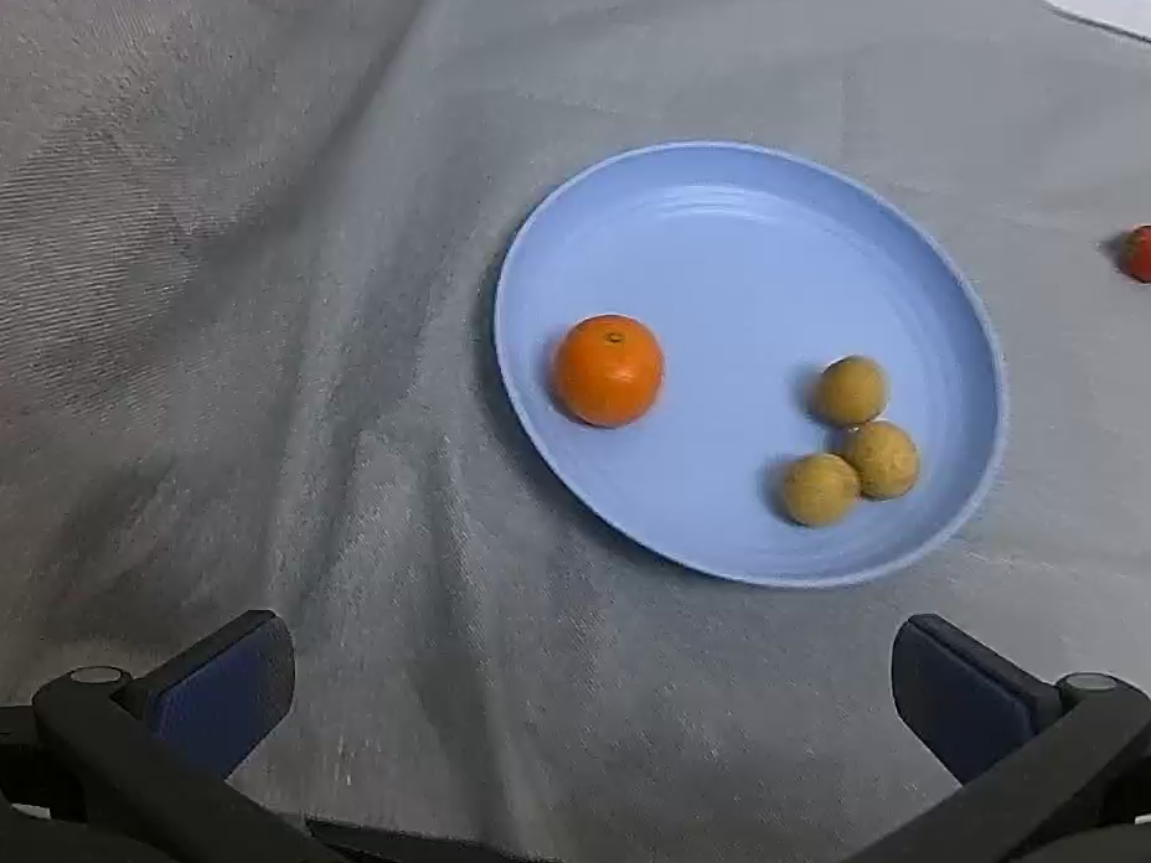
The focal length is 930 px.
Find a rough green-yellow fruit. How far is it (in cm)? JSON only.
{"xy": [883, 456], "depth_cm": 31.5}
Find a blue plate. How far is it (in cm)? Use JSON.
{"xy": [759, 265], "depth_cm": 37.2}
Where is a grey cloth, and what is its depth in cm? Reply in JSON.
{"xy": [63, 327], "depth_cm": 18.8}
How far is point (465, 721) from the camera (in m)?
0.272
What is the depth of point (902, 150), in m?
0.438
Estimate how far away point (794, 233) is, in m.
0.381
